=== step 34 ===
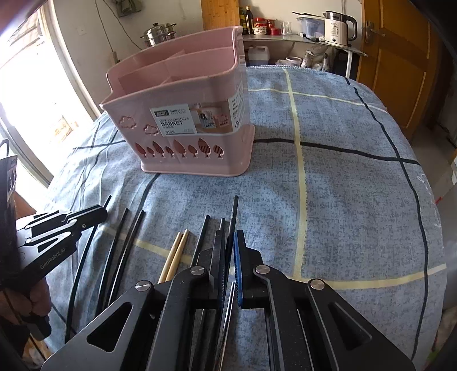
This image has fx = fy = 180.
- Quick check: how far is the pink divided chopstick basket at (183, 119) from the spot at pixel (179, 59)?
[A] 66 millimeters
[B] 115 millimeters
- [A]
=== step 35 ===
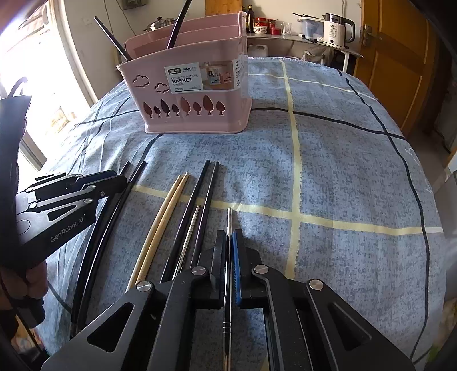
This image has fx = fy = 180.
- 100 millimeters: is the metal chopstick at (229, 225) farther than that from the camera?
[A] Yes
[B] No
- [A]
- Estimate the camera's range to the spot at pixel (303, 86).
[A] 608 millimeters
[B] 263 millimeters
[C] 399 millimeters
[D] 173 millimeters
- [B]
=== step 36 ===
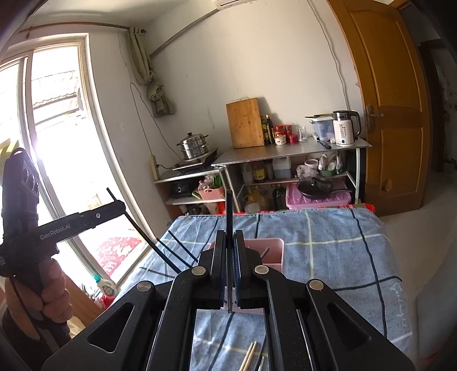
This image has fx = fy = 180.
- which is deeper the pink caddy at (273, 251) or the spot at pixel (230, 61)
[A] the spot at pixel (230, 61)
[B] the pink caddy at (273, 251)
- [A]
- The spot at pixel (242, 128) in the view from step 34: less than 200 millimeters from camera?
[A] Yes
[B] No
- [A]
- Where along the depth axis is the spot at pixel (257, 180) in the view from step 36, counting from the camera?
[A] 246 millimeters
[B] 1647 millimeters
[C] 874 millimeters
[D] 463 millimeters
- [B]
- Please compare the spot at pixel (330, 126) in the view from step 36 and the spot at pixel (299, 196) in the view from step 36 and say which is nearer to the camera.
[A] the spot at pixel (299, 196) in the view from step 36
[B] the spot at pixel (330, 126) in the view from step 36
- [B]
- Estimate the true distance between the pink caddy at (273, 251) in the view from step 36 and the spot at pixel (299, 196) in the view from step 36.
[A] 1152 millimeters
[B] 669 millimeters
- [A]
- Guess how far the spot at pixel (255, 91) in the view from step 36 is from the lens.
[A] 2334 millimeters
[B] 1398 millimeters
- [B]
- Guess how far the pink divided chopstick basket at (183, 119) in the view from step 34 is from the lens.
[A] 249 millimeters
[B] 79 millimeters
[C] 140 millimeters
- [C]
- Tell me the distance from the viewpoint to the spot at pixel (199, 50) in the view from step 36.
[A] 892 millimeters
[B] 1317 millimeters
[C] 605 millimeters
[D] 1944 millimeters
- [B]
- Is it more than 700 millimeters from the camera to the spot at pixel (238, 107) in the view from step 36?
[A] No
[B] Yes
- [B]
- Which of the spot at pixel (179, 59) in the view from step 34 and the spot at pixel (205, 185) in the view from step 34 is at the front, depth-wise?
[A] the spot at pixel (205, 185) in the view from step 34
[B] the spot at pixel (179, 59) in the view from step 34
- [B]
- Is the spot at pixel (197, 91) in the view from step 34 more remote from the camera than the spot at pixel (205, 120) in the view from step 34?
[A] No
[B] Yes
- [A]
